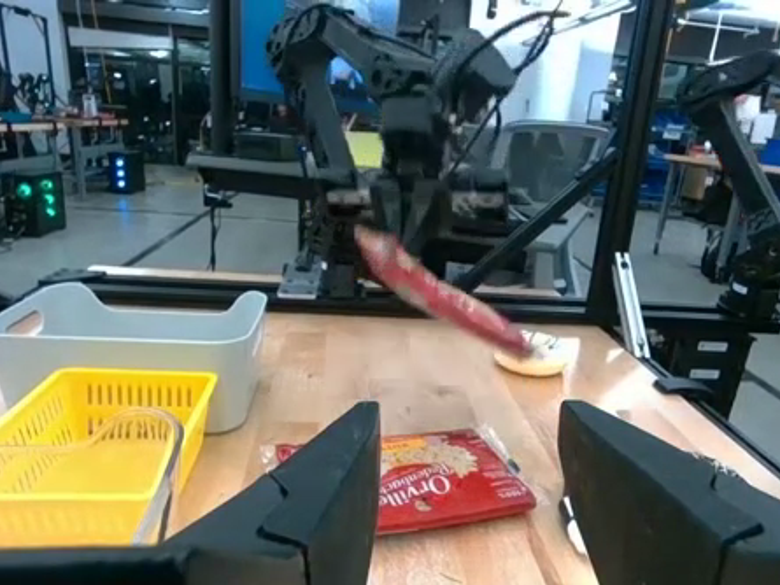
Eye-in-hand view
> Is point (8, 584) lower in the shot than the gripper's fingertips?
Yes.
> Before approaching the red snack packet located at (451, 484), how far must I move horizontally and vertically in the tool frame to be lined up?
The sideways and vertical offset from the gripper's axis to the red snack packet located at (451, 484) is 1.3 centimeters to the right and 17.5 centimeters down.
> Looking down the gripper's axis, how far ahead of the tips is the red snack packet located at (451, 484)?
The red snack packet located at (451, 484) is 22.1 centimeters ahead.
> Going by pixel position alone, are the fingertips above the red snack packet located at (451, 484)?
Yes.
